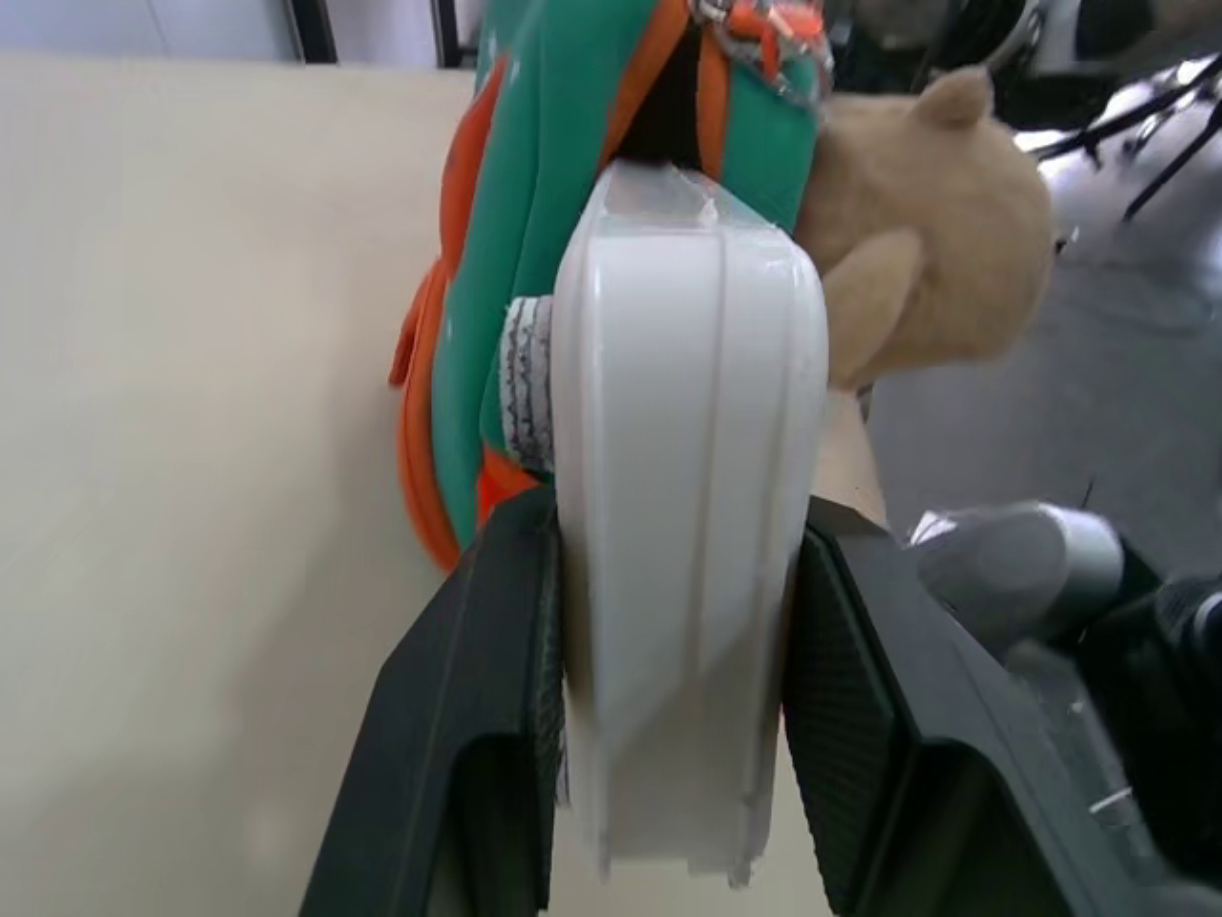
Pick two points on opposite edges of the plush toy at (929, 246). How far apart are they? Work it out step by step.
Actual size ≈ 7.0 cm
Endpoints: (894, 97), (956, 359)
Apparent size = √((956 − 894)² + (359 − 97)²) = 269 px
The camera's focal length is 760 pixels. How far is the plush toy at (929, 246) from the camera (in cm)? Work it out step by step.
Depth = focal length × actual size / apparent size = 760 × 7.0 / 269 = 19.8 cm
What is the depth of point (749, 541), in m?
0.073
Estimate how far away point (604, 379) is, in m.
0.070
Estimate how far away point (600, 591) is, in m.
0.075
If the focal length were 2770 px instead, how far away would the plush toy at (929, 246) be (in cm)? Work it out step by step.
Depth = focal length × actual size / apparent size = 2770 × 7.0 / 269 = 72.1 cm
